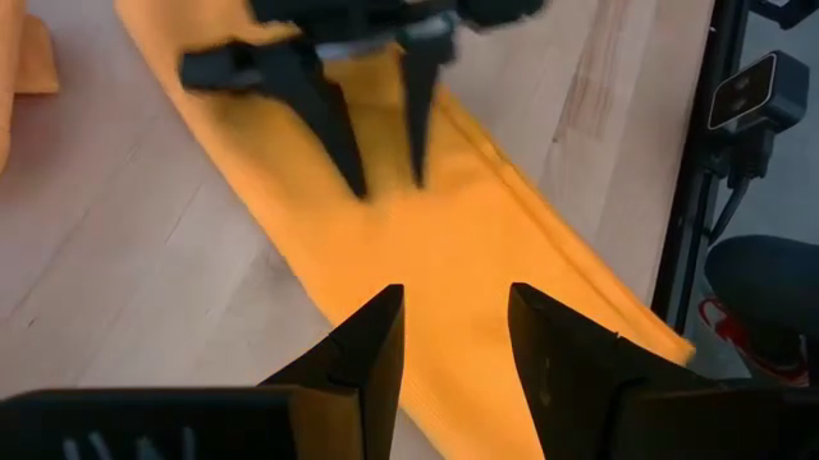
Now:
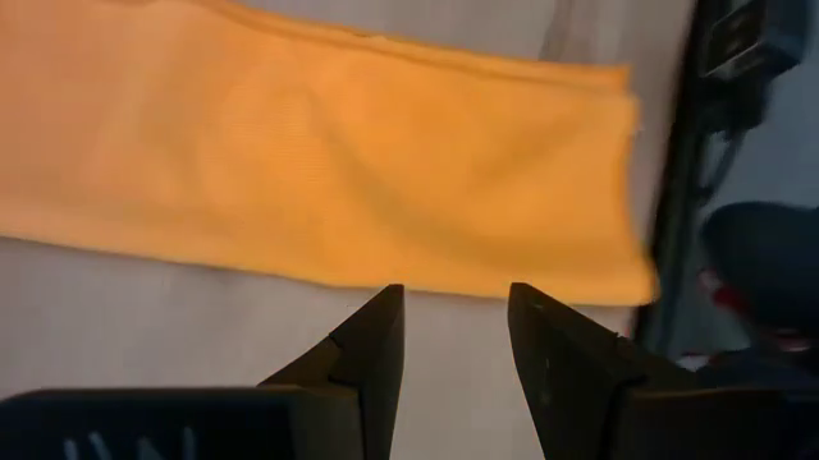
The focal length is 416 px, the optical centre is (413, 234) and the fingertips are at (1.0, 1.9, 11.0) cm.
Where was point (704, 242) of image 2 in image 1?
[706, 273]
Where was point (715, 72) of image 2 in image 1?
[724, 125]
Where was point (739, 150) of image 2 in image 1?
[742, 196]
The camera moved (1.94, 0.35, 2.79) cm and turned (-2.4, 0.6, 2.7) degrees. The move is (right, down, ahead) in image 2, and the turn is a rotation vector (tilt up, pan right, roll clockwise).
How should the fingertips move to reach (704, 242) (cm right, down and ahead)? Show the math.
Match in image 1: (706, 273)
Lens distortion: small
Corrected for the turn = (706, 273) rotated by (2.4, -0.6, -2.7) degrees = (700, 242)
Parallax in x = 700 - 704 = -4 px, too small to triangulate
Estimated depth ≈ 24.5 cm
Right of the camera ≈ 17.4 cm
Down from the camera ≈ 0.4 cm
Offset = (right, down, depth) - fingertips = (17.4, 0.4, 24.5) - (1.0, 1.9, 11.0) = (16.4, -1.5, 13.5) cm
Would the fingertips close on that exact spot? no
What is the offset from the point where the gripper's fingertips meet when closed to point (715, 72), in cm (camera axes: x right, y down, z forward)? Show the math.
Match in image 1: (724, 125)
Lens distortion: small
Corrected for the turn = (724, 125) rotated by (2.4, -0.6, -2.7) degrees = (715, 93)
Parallax in y = 93 - 72 = 21 px
Pixels from centre = 93 - 234 = -141 px
Depth = (focal length * move down - pixels from centre * move ahead) / parallax = (416 * 0.35 - (-141) * 2.79) / 21 = (145.6 - (-393.39)) / 21 = 538.99 / 21 = 25.7 cm
Right of the camera ≈ 19.0 cm
Down from the camera ≈ -10.2 cm
Offset = (right, down, depth) - fingertips = (19.0, -10.2, 25.7) - (1.0, 1.9, 11.0) = (18.0, -12.1, 14.7) cm
Would the fingertips close on that exact spot? no
